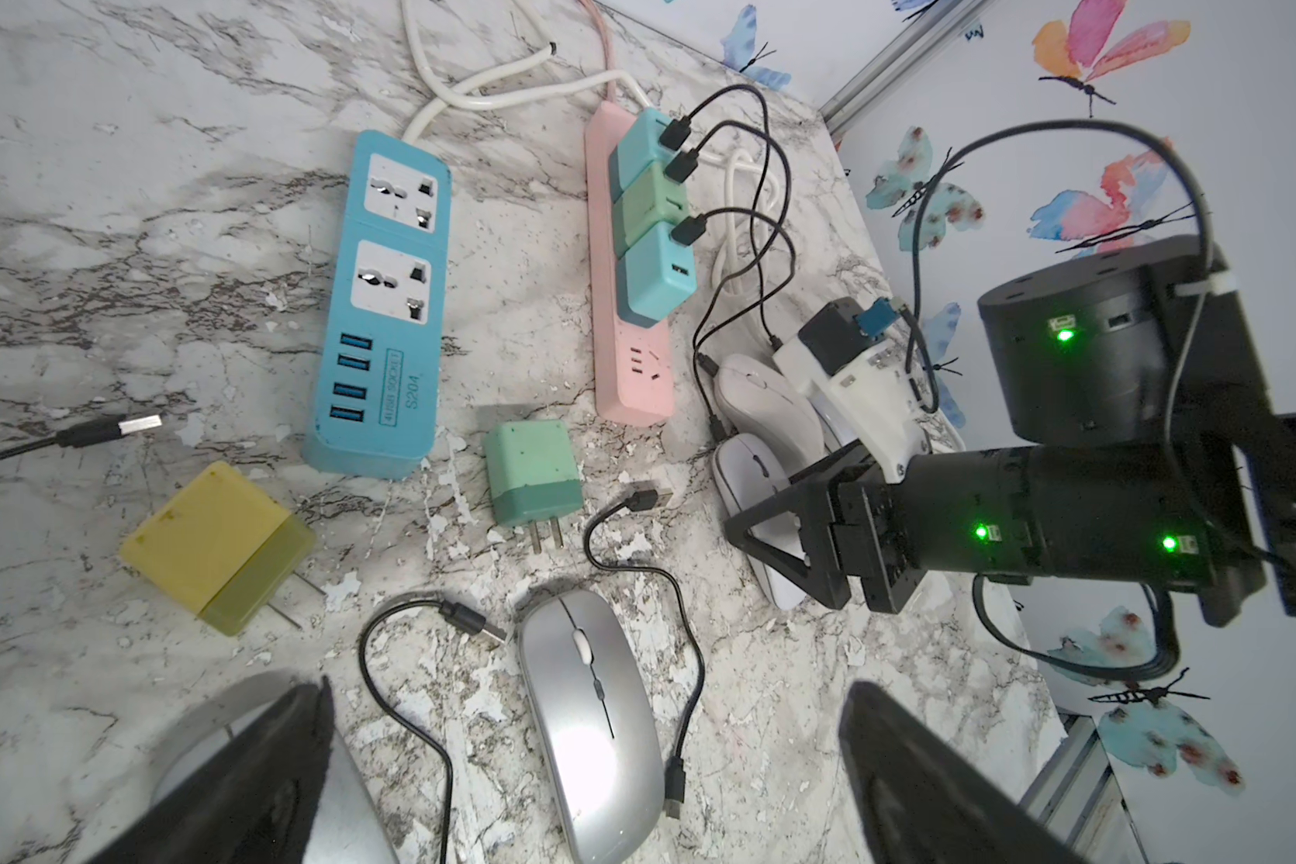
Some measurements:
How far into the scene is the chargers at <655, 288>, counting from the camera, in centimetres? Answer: About 29.4 cm.
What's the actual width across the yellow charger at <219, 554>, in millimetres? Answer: About 45 mm.
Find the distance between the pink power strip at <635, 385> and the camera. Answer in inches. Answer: About 12.2 in.
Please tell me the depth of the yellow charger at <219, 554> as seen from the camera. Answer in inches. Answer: About 7.1 in.
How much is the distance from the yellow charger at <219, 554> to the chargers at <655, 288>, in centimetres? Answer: About 23.1 cm.
